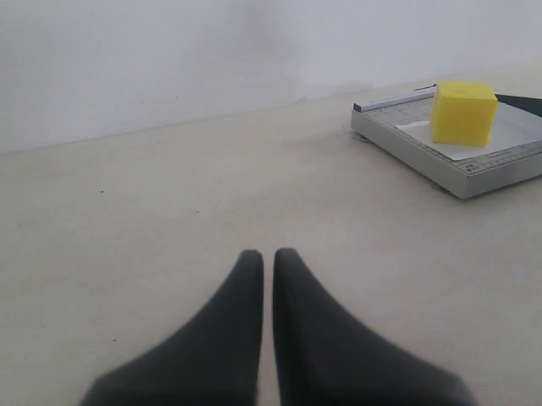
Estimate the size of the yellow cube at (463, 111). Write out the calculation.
Actual span: about 7.9 cm
Edge pixels: (460, 144), (466, 82)
Span in the image = sqrt((466 - 460)^2 + (144 - 82)^2) = 62 px
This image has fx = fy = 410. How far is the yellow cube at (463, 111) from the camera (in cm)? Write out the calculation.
Depth = focal length * actual span / span in the image = 410 * 7.9 / 62 = 52.2 cm
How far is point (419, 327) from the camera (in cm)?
32.4
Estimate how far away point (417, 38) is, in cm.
76.9
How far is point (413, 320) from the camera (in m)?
0.330
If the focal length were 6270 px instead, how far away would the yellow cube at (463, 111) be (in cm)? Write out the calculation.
Depth = focal length * actual span / span in the image = 6270 * 7.9 / 62 = 798.9 cm
